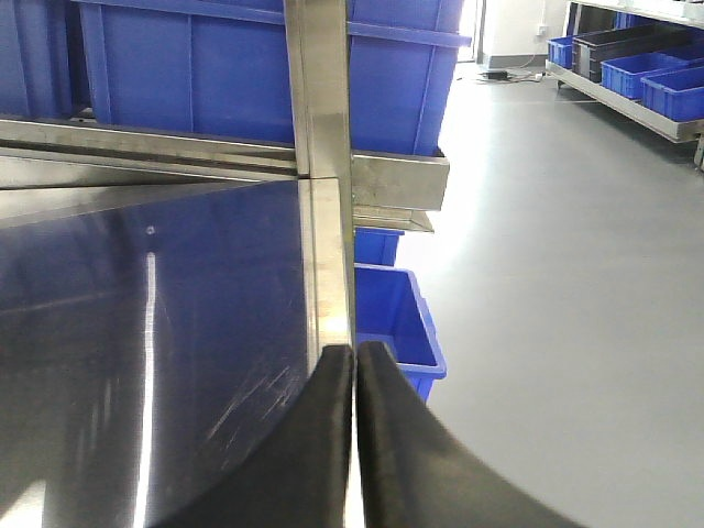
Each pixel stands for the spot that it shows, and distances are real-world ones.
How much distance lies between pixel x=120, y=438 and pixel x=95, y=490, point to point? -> Looks like 3 cm.
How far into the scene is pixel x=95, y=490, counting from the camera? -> Roughly 27 cm from the viewpoint.
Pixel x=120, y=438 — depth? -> Its depth is about 30 cm.
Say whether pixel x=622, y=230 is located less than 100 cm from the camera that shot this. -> No
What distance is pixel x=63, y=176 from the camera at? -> Close to 64 cm.
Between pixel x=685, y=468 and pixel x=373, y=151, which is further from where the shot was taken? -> Pixel x=685, y=468 is the more distant one.
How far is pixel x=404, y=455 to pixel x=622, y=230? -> Best guess: 246 cm.
